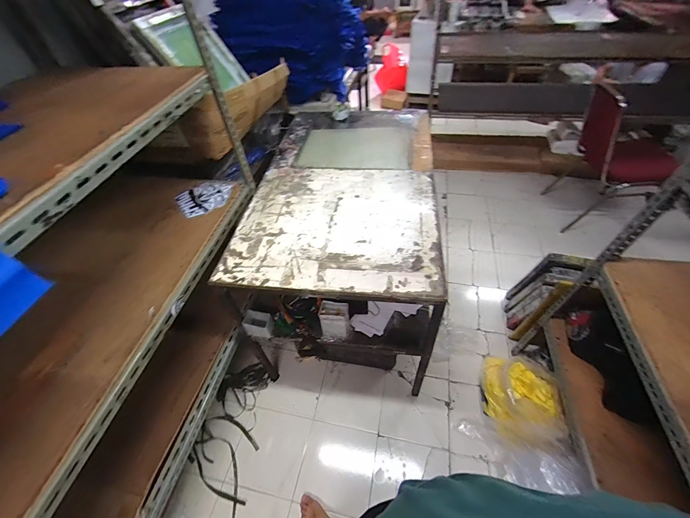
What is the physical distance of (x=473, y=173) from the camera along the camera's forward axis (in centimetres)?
250.6

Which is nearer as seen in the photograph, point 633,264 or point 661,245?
point 633,264

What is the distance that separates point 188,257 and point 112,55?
37.16 inches

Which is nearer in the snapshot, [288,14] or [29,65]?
[29,65]

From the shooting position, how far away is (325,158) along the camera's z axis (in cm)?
153.9

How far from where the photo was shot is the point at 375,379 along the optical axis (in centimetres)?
152.4

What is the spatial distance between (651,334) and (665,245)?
1.85 m

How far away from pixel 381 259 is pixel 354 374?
83.5cm

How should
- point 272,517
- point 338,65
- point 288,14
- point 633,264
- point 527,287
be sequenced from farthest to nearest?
1. point 338,65
2. point 288,14
3. point 527,287
4. point 272,517
5. point 633,264

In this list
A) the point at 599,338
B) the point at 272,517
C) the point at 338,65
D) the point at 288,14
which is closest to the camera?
the point at 599,338

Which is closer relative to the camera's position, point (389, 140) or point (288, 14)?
point (389, 140)

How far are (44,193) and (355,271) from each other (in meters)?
0.70

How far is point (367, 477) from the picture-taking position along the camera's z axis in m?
1.28

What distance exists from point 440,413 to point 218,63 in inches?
77.85

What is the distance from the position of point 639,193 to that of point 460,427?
1935 mm

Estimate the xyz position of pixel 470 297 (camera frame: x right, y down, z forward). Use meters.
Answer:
(0.747, 0.229, 1.792)

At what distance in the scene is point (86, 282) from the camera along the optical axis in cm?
92.6

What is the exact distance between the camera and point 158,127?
75.1 cm

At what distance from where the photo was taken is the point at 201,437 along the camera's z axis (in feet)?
4.51

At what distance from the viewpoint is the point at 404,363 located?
1545 mm

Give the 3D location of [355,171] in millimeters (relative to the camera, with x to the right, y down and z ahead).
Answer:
(47, -372, 1282)

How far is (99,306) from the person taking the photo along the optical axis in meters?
0.87

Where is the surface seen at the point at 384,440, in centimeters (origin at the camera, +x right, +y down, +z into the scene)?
(18.0, 82.4, 136.8)
